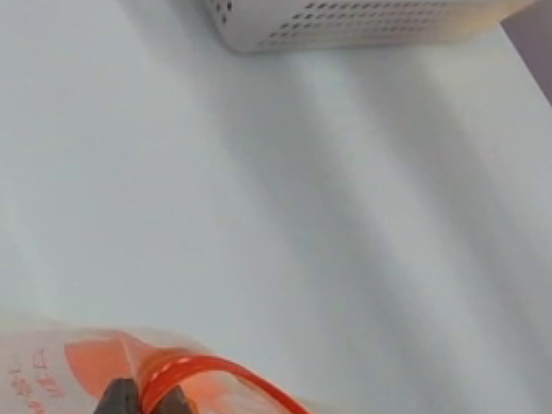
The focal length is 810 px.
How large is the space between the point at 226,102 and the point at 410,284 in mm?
182

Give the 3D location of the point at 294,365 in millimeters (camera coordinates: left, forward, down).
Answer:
(-11, 492, 96)

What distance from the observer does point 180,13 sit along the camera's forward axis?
1.999ft

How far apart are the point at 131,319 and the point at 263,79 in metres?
0.241

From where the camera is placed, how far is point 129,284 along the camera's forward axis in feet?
1.506

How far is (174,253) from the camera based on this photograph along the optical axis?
1.604 feet

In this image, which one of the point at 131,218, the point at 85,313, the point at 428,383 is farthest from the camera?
the point at 428,383

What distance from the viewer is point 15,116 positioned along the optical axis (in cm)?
47.9

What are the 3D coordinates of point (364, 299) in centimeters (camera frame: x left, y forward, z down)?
(-5.9, 55.3, 6.2)

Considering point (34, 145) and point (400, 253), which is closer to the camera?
point (34, 145)

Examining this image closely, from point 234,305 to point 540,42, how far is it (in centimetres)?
52.4

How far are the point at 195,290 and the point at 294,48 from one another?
247 millimetres

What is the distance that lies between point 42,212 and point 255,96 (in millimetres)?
207

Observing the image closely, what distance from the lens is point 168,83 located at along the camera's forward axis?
56.3cm

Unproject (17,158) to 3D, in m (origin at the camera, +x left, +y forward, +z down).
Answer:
(0.151, 0.465, -0.029)

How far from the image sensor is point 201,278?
19.25 inches

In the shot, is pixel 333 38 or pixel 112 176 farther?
pixel 333 38

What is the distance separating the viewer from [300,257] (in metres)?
0.542

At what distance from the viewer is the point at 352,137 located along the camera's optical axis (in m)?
0.635

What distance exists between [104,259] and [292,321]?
0.127 meters

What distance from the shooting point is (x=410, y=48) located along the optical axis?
2.420 feet

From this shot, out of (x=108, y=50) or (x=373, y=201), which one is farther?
(x=373, y=201)

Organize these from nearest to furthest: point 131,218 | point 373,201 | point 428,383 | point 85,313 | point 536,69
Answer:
point 85,313 → point 131,218 → point 428,383 → point 373,201 → point 536,69
